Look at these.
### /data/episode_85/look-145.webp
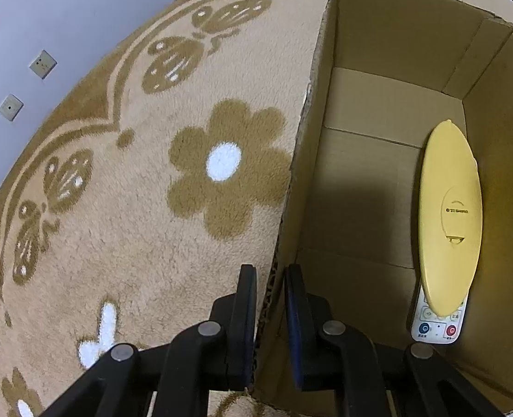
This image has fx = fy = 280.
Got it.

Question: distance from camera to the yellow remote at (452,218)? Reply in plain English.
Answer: Around 163 mm.

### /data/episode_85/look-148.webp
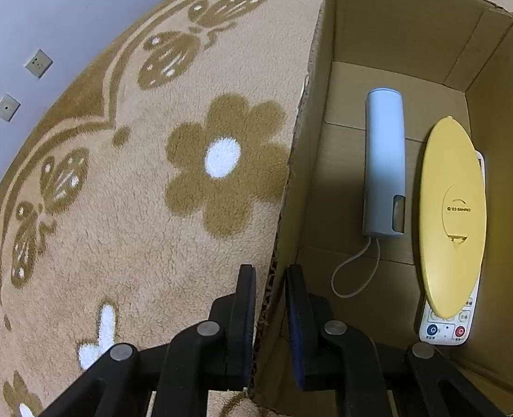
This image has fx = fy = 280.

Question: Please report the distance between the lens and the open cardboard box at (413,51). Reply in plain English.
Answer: Somewhere near 180 mm.

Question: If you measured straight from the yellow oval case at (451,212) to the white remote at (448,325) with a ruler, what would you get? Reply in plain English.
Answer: ~77 mm

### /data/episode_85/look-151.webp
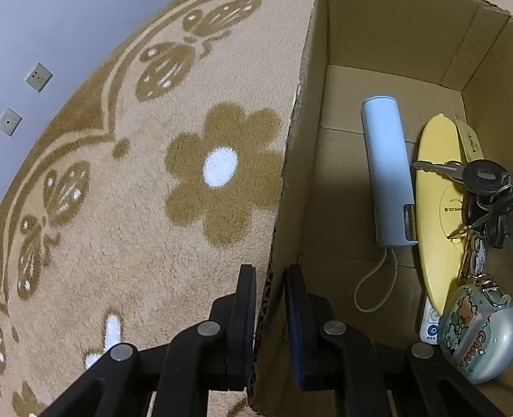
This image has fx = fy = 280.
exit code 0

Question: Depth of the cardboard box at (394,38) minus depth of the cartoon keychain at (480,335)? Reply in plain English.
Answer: The gap is 73 mm.

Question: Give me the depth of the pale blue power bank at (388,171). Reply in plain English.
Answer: About 173 mm from the camera.

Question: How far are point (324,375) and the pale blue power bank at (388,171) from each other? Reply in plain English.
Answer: It comes to 146 mm.

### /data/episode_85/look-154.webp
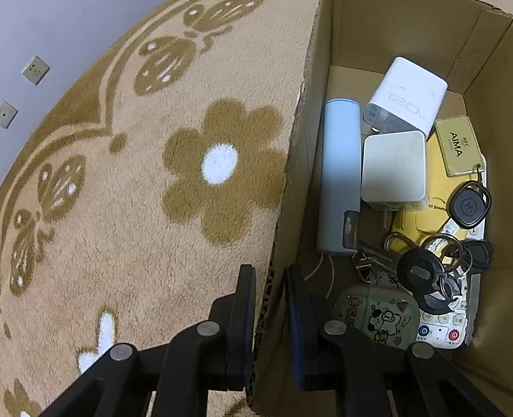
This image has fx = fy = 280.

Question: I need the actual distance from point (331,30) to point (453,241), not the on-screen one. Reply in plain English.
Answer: It comes to 176 mm.

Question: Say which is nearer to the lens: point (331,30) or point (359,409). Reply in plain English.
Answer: It looks like point (359,409) is nearer.

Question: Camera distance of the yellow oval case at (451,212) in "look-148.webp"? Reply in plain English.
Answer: I'd estimate 157 mm.

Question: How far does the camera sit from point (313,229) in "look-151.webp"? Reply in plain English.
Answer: Somewhere near 195 mm.

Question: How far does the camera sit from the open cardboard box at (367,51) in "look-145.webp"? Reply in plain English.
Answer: That's 199 mm.

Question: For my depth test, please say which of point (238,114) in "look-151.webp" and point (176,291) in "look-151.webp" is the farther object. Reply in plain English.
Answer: point (238,114) in "look-151.webp"

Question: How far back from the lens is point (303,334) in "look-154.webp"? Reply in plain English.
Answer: Close to 76 mm.

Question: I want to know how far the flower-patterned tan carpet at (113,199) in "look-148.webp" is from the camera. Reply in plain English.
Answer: It's 241 mm away.

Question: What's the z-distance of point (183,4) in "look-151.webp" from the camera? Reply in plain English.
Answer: It's 345 mm away.

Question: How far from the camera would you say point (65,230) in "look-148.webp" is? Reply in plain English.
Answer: Somewhere near 246 mm.

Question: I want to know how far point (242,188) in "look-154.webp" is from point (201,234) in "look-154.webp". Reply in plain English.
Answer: I get 46 mm.

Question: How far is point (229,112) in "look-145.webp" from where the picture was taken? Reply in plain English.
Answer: Somewhere near 250 mm.

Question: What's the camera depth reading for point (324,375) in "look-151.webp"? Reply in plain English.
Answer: I'd estimate 64 mm.

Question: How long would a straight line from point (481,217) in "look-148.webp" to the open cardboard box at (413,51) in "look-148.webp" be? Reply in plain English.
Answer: Close to 141 mm.

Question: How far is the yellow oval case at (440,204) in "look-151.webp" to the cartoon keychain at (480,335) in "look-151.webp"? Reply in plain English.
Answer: It's about 91 mm.

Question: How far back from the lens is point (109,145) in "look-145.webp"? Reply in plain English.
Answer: 275 mm, roughly.

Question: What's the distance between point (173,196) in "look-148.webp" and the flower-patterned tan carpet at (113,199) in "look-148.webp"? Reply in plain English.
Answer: Looks like 67 mm.

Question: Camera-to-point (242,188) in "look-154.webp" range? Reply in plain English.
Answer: The depth is 215 mm.

